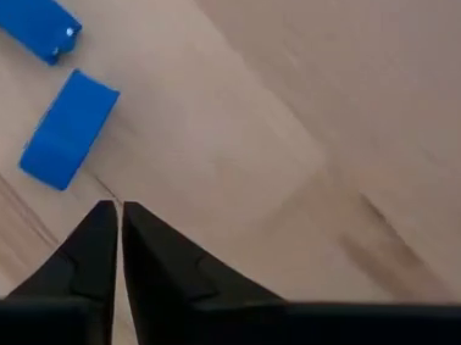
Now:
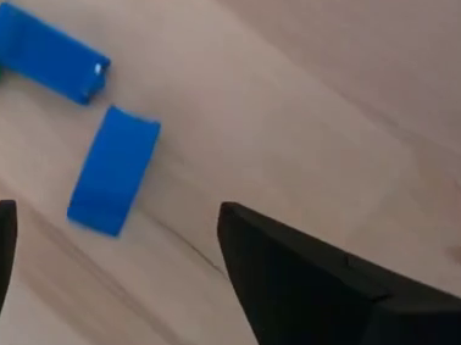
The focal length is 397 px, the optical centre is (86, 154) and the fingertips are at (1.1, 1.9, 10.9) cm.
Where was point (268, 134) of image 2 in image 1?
[211, 120]
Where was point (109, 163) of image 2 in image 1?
[66, 119]
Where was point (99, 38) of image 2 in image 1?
[75, 5]
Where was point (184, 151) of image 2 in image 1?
[136, 122]
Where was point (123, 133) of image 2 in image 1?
[83, 96]
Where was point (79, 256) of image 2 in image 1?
[14, 199]
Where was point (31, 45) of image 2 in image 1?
out of view
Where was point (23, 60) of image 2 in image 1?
out of view
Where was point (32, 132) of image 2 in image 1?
out of view
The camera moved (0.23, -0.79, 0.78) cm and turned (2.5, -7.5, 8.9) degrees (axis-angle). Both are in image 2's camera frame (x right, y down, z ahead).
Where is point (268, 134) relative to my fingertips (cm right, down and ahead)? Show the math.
In image 1: (211, 120)
Lens distortion: small
Corrected for the turn = (211, 120) rotated by (-2.5, 7.5, -8.9) degrees = (264, 112)
Parallax in y = 112 - 134 = -22 px
Pixels from centre = 112 - 154 = -42 px
Depth = (focal length * move down - pixels from centre * move ahead) / parallax = (397 * (-0.79) - (-42) * 0.78) / (-22) = (-313.63 - (-32.76)) / (-22) = -280.87 / (-22) = 12.8 cm
Right of the camera = (x - centre x) * depth / focal length = (268 - 86) * 12.8 / 397 = 5.9 cm
Down from the camera = (y - centre y) * depth / focal length = (134 - 154) * 12.8 / 397 = -0.6 cm
Offset = (right, down, depth) - fingertips = (5.9, -0.6, 12.8) - (1.1, 1.9, 10.9) = (4.8, -2.5, 1.9) cm
If I closed now, would that point be between the fingertips? no
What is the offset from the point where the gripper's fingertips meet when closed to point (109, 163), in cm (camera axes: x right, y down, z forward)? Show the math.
In image 1: (66, 119)
Lens distortion: small
Corrected for the turn = (66, 119) rotated by (-2.5, 7.5, -8.9) degrees = (114, 136)
Parallax in y = 136 - 163 = -27 px
Pixels from centre = 136 - 154 = -18 px
Depth = (focal length * move down - pixels from centre * move ahead) / parallax = (397 * (-0.79) - (-18) * 0.78) / (-27) = (-313.63 - (-14.04)) / (-27) = -299.59 / (-27) = 11.1 cm
Right of the camera = (x - centre x) * depth / focal length = (109 - 86) * 11.1 / 397 = 0.6 cm
Down from the camera = (y - centre y) * depth / focal length = (163 - 154) * 11.1 / 397 = 0.3 cm
Offset = (right, down, depth) - fingertips = (0.6, 0.3, 11.1) - (1.1, 1.9, 10.9) = (-0.5, -1.6, 0.2) cm
If I closed now, would that point be between the fingertips? maybe
